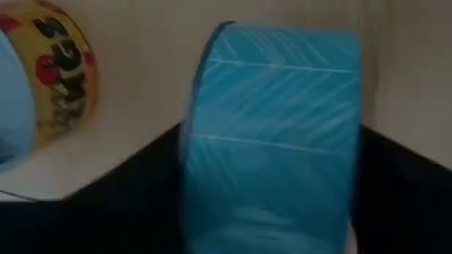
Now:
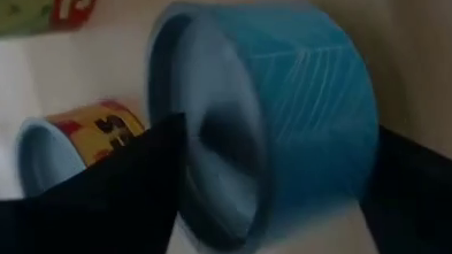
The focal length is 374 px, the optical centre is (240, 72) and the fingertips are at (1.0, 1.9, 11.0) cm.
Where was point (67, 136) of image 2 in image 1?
[3, 32]
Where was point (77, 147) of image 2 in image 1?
[15, 46]
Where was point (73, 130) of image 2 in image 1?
[10, 27]
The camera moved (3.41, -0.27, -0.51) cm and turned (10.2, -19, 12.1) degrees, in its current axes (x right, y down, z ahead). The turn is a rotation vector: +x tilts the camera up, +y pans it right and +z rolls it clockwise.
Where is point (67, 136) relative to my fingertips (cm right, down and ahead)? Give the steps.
Same point in image 1: (3, 32)
Lens distortion: small
With the camera's turn undone = (3, 32) rotated by (-10.2, 19, -12.1) degrees = (154, 132)
Disparity in x = 154 - 67 = 87 px
Pixels from centre = 154 - 240 = -86 px
Depth = (focal length * move right - pixels from centre * move ahead) / disparity = (374 * 3.41 - (-86) * (-0.51)) / 87 = (1275.34 - 43.86) / 87 = 1231.48 / 87 = 14.2 cm
Right of the camera = (x - centre x) * depth / focal length = (67 - 240) * 14.2 / 374 = -6.6 cm
Down from the camera = (y - centre y) * depth / focal length = (136 - 72) * 14.2 / 374 = 2.4 cm
From the fingertips = (right, down, depth) - fingertips = (-6.6, 2.4, 14.2) - (1.0, 1.9, 11.0) = (-7.6, 0.5, 3.2) cm
If I closed now, would that point be between the fingertips? no
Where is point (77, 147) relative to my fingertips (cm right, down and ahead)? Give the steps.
Same point in image 1: (15, 46)
Lens distortion: small
With the camera's turn undone = (15, 46) rotated by (-10.2, 19, -12.1) degrees = (164, 142)
Disparity in x = 164 - 77 = 87 px
Pixels from centre = 164 - 240 = -76 px
Depth = (focal length * move right - pixels from centre * move ahead) / disparity = (374 * 3.41 - (-76) * (-0.51)) / 87 = (1275.34 - 38.76) / 87 = 1236.58 / 87 = 14.2 cm
Right of the camera = (x - centre x) * depth / focal length = (77 - 240) * 14.2 / 374 = -6.2 cm
Down from the camera = (y - centre y) * depth / focal length = (147 - 72) * 14.2 / 374 = 2.8 cm
From the fingertips = (right, down, depth) - fingertips = (-6.2, 2.8, 14.2) - (1.0, 1.9, 11.0) = (-7.2, 0.9, 3.2) cm
If I closed now, would that point be between the fingertips? no
